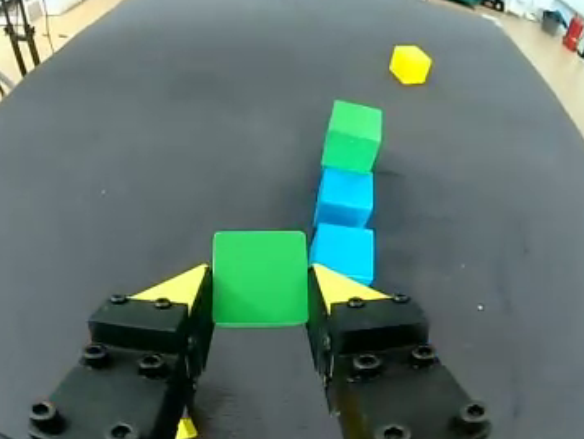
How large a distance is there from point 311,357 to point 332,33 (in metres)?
0.375

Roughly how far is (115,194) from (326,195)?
139 mm

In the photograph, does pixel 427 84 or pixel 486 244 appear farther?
pixel 427 84

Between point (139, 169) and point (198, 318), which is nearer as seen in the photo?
point (198, 318)

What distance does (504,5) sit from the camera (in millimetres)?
3192

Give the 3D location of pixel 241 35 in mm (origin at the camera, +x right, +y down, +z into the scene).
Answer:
(-59, -214, 360)

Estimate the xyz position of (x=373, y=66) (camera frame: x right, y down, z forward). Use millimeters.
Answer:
(92, -164, 345)

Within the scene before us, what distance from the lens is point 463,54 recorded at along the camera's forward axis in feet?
1.320

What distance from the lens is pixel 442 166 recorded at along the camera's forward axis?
0.864 ft

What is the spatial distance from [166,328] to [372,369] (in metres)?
0.045

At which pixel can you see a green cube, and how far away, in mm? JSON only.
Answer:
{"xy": [259, 279], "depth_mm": 102}

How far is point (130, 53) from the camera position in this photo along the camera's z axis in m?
0.317

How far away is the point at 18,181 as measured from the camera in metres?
0.203

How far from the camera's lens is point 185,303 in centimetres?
8.3

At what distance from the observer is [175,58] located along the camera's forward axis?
0.317m

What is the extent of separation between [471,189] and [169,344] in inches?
9.93

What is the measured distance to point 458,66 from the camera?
0.377 metres

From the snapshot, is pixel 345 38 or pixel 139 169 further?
pixel 345 38
